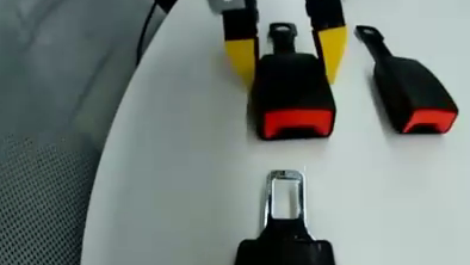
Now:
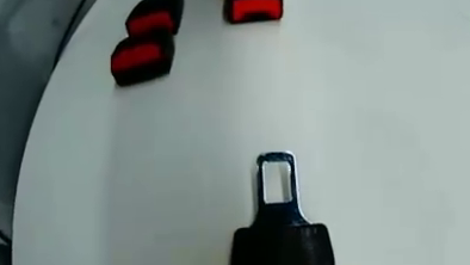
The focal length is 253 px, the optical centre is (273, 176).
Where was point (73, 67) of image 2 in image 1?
[134, 130]
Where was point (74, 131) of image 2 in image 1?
[162, 257]
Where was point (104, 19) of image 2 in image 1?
[173, 59]
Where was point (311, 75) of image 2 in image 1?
out of view
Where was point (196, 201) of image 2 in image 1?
out of view
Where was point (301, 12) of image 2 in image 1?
hidden
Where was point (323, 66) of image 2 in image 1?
out of view
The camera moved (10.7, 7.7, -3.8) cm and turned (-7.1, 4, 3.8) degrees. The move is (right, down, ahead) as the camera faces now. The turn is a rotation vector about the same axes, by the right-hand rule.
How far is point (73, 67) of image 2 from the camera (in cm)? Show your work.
Same point in image 1: (134, 130)
Lens distortion: too large to triangulate
Estimated depth ≈ 20.6 cm
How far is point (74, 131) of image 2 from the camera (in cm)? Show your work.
Same point in image 1: (162, 257)
Lens distortion: too large to triangulate
Estimated depth ≈ 17.4 cm
